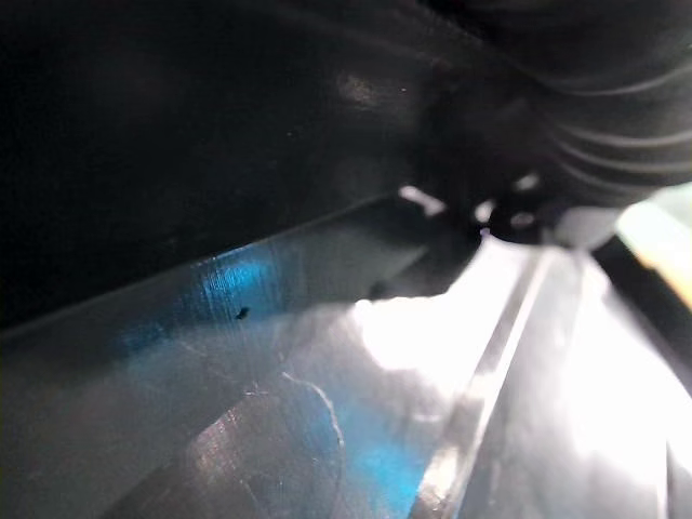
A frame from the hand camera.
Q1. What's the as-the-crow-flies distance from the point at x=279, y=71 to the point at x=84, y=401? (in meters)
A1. ~0.057 m

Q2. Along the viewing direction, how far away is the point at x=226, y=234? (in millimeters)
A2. ~59 mm

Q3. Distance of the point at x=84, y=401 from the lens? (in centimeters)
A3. ~5.0 cm

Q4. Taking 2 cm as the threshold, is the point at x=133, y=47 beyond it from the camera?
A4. Yes

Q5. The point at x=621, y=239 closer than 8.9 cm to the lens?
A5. No

